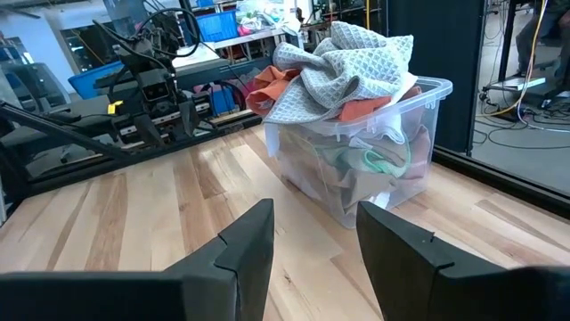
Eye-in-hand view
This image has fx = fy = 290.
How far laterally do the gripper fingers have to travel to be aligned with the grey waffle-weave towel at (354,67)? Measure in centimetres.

right: 5.6 cm

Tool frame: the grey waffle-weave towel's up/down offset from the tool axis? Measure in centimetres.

up: 4.3 cm

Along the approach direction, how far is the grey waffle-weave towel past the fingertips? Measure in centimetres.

21.1 cm

